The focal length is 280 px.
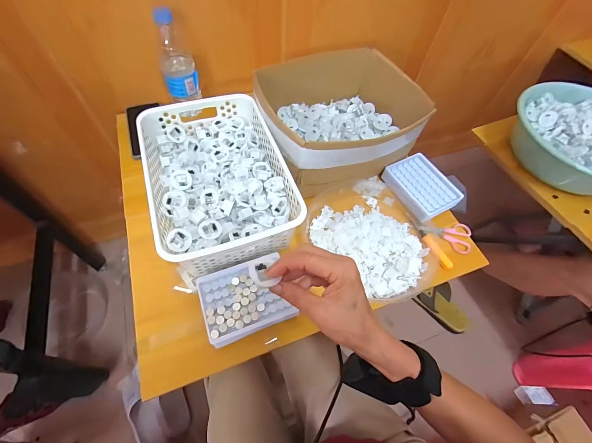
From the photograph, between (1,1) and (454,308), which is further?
(454,308)

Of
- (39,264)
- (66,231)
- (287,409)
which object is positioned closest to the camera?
(287,409)

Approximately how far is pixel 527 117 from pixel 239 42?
0.64m

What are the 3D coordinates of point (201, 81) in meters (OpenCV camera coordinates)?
(-0.221, -0.328, 0.658)

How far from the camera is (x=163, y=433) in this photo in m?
0.71

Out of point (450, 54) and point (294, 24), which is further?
point (450, 54)

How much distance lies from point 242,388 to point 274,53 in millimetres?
682

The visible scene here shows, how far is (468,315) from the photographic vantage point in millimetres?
933

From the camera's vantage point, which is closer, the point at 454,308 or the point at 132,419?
the point at 132,419

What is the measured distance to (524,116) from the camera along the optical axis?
0.60 metres

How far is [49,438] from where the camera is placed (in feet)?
2.32

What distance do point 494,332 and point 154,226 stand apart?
1058 mm

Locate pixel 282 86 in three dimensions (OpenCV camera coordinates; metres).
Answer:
(-0.029, -0.292, 0.610)

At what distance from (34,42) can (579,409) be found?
1.67m

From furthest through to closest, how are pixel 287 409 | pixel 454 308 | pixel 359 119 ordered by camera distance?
pixel 454 308 > pixel 359 119 > pixel 287 409

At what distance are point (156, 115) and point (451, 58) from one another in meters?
0.90

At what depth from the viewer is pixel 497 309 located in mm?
970

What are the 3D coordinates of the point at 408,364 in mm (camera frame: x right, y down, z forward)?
(109, 139, 272)

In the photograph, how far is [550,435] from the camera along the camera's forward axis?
655 mm

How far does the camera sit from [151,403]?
720 millimetres

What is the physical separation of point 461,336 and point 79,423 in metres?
1.13

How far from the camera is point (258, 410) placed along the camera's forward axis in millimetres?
428

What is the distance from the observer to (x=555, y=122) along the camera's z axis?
0.60 meters
